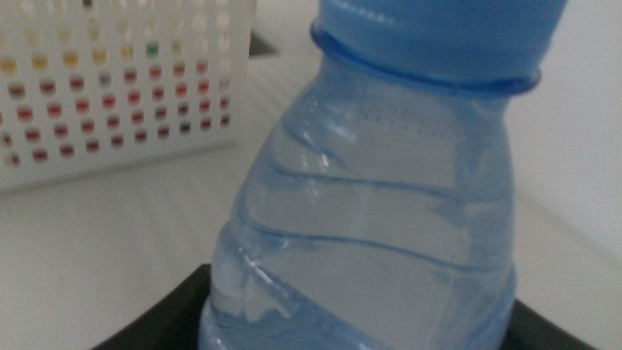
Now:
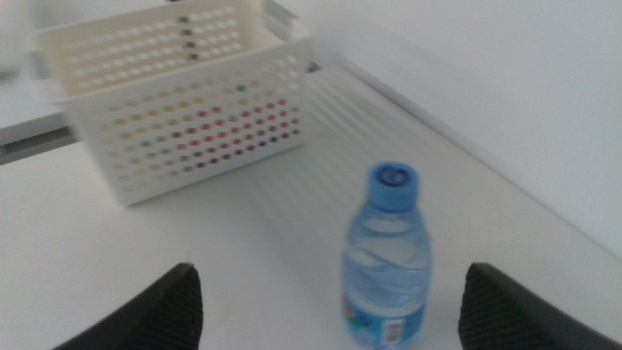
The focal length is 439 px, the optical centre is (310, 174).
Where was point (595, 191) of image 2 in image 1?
out of view
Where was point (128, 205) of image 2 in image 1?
out of view
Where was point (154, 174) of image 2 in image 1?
out of view
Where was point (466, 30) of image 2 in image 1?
out of view
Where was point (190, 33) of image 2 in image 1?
out of view
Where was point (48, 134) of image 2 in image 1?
out of view
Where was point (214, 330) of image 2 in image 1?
out of view
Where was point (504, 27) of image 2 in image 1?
out of view
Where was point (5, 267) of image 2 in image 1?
out of view
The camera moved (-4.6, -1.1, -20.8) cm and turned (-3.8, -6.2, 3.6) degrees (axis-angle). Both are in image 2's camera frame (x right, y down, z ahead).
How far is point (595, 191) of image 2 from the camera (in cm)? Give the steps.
Same point in image 1: out of view, so can't triangulate
Depth by eye ≈ 45.3 cm
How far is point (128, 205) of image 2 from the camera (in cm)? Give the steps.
Same point in image 1: out of view, so can't triangulate
Depth by eye ≈ 50.5 cm
